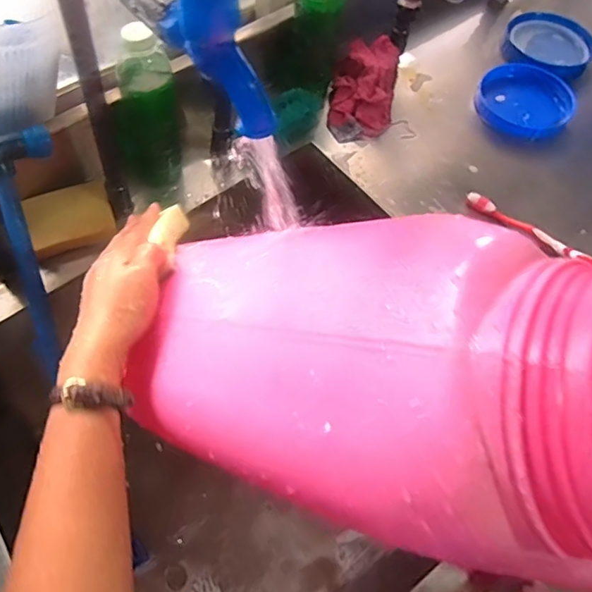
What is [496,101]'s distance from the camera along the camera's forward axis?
2.479 feet

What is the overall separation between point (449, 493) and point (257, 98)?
0.196 meters

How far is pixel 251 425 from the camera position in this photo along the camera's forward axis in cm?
30.0

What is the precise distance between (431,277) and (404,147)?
504mm

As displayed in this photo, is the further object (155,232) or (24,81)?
(24,81)

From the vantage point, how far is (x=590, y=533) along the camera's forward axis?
0.727ft

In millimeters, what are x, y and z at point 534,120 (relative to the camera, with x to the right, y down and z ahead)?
(312, -240, 739)

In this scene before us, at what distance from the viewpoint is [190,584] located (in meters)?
0.770

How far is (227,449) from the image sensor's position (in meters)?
0.321

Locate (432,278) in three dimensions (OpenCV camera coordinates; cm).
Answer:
(5.9, -1.0, 25.3)

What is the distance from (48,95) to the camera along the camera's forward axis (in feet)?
1.762

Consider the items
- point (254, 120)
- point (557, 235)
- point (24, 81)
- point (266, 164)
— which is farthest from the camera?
point (557, 235)

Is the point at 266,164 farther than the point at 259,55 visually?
No

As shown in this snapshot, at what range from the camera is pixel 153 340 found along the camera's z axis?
394 mm

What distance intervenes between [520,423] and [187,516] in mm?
682

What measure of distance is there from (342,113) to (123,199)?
0.314 m

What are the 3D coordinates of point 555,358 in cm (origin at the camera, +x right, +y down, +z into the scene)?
(9.3, 2.0, 21.7)

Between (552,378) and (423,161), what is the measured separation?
532 mm

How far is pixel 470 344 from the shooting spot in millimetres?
235

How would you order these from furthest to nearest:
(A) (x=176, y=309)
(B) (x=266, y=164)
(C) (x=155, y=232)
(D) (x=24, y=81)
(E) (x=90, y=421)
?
(D) (x=24, y=81), (C) (x=155, y=232), (A) (x=176, y=309), (E) (x=90, y=421), (B) (x=266, y=164)

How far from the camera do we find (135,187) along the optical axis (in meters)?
0.636

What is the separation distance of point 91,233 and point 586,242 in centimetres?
57.2

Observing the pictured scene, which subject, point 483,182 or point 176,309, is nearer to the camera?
point 176,309
